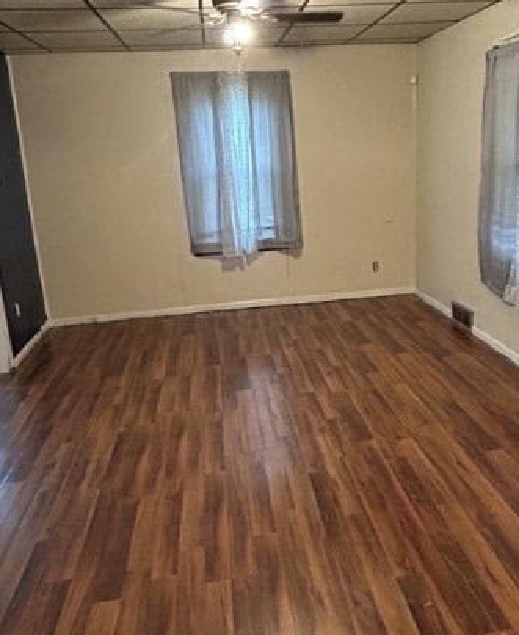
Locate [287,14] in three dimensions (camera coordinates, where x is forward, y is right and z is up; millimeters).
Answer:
(2730, 174, 1895)

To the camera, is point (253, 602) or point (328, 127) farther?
point (328, 127)

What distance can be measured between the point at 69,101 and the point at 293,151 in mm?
2051

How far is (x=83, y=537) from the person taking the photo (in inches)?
92.5

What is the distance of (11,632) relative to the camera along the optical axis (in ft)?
6.48

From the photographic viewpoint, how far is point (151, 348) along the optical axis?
166 inches

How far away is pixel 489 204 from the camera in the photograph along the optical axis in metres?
3.24

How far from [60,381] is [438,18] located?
3.86 meters

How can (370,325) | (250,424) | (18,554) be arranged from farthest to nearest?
(370,325) > (250,424) > (18,554)

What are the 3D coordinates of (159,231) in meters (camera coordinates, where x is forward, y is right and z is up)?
(4.66, -0.93, 0.86)

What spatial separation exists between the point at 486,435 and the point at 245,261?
109 inches

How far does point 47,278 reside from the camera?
4768 mm

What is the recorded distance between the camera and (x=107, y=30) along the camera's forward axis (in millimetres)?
3321

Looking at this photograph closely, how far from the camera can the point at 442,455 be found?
2.56 meters

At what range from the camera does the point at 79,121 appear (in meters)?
4.26

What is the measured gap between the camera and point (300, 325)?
14.5 ft

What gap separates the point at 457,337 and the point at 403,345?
453 mm

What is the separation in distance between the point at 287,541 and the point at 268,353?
1.85 meters

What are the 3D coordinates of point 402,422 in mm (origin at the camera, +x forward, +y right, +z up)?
(2865, 814, -545)

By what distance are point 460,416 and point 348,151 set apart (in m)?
2.71

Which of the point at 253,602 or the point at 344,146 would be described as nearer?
the point at 253,602

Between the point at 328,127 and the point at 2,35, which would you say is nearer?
the point at 2,35

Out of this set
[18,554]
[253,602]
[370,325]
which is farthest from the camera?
[370,325]
